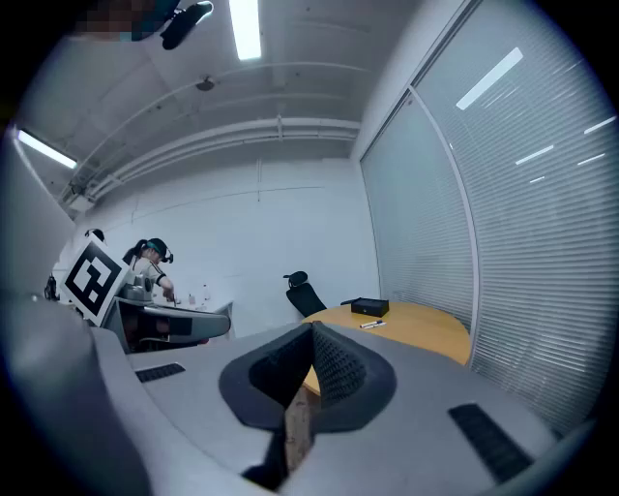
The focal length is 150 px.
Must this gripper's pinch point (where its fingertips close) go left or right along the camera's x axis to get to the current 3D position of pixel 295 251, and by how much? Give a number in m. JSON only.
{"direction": "left", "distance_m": 0.201}

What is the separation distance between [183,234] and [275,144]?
2083 mm

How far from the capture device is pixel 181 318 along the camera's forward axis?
0.108m

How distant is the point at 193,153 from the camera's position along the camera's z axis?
63.14 inches

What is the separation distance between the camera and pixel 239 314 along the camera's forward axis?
70.77 inches

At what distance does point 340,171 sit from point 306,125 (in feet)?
2.945

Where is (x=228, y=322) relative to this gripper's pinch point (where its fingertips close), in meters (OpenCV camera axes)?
(-0.095, 0.039, 0.051)

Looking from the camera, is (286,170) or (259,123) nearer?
(259,123)

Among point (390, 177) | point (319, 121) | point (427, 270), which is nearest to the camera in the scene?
point (427, 270)

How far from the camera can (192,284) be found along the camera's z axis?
5.736 ft

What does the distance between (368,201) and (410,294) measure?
4.288 ft

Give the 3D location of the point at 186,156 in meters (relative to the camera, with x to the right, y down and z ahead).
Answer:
(-1.876, -1.383, 1.591)

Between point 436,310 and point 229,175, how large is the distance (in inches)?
116.91

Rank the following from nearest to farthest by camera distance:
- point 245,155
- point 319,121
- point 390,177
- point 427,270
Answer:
point 427,270 < point 390,177 < point 319,121 < point 245,155

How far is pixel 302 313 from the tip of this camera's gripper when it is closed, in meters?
1.463

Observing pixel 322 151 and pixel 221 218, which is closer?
pixel 221 218

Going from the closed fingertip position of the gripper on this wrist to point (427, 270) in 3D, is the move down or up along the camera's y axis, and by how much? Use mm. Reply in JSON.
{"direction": "down", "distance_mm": 136}

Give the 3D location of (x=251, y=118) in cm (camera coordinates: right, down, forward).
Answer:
(-80.5, -177.4, 153.8)

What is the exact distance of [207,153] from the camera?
2.004m

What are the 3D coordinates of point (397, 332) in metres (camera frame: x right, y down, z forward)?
(0.485, 0.475, 0.689)

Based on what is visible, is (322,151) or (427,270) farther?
(322,151)

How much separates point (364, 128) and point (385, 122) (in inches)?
21.39

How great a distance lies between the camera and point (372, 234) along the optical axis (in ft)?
6.114

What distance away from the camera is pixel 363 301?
112.4 cm

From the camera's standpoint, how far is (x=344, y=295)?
1.951m

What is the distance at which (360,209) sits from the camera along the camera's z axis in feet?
6.929

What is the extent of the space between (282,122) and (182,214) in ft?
6.622
